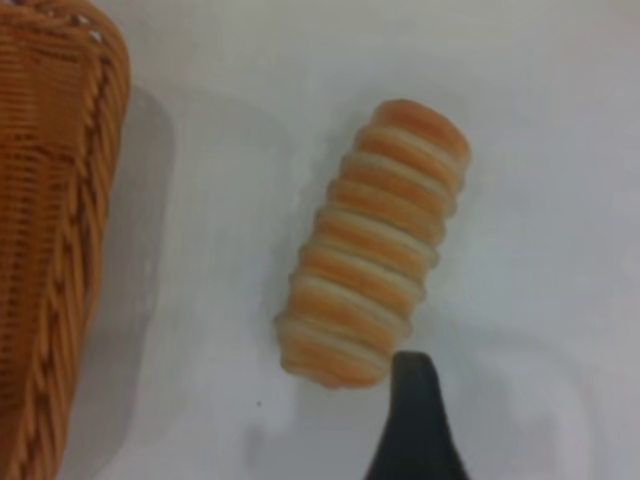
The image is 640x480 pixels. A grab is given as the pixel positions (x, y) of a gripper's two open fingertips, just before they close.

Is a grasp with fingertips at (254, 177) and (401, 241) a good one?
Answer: No

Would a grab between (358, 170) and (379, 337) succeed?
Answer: No

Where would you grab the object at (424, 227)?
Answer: [[291, 213], [448, 282]]

